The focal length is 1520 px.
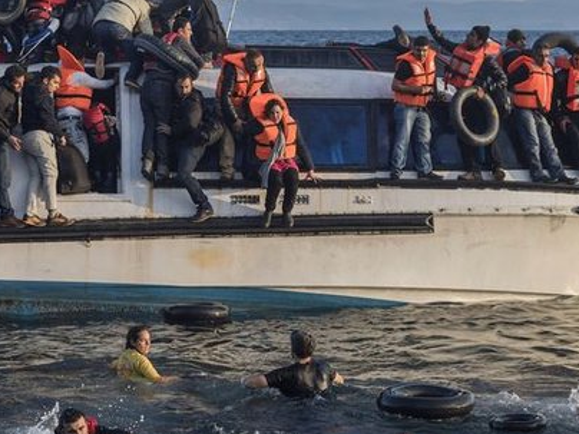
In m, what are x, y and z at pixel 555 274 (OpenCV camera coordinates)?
(3.08, 0.67, 17.94)

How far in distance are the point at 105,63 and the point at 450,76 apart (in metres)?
4.08

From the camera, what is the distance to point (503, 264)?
17.7 m

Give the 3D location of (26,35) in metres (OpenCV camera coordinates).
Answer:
(-3.17, -2.20, 18.22)

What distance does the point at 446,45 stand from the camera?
63.4 ft

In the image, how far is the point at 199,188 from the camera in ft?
55.3

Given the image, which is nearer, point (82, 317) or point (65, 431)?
point (65, 431)

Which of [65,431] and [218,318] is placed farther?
[218,318]

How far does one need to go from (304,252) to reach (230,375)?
231cm

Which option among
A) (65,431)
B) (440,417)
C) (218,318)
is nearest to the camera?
(65,431)

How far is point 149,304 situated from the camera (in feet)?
56.2

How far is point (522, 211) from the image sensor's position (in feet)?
57.0

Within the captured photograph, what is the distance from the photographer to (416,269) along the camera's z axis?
17475 millimetres

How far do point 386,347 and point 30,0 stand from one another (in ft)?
19.8

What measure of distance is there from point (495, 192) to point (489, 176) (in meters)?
0.51

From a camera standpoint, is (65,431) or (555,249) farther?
(555,249)

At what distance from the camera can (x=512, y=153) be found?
59.1ft

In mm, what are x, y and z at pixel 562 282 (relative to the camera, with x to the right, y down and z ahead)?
(3179, 770, 18026)

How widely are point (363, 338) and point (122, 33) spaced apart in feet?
15.1

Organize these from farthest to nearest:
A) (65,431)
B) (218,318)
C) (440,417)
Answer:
(218,318) > (440,417) > (65,431)

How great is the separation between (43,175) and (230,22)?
415cm

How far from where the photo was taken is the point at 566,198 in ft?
57.4

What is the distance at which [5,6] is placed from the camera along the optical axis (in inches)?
712
